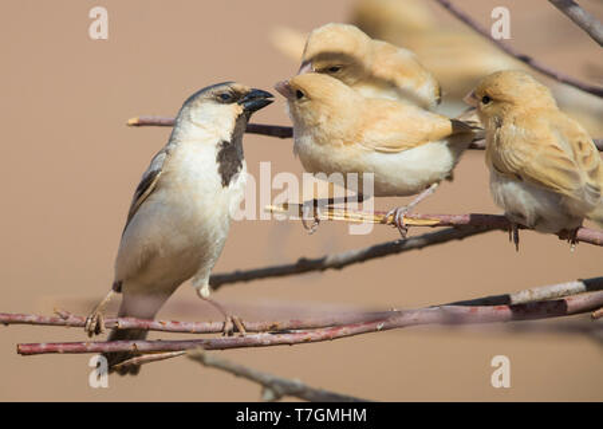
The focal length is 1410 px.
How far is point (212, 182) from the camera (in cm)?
50.6
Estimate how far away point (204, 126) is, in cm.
51.0
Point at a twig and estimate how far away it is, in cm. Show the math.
Pixel: (346, 256)
Endpoints: (209, 283), (493, 229)
Apparent size = √((493 - 209)² + (283 - 229)²) = 289 px
True size ≈ 12.0 cm
Distance = focal length × true size / apparent size = 1410 × 12.0 / 289 = 58.5 cm
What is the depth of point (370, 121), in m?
0.532
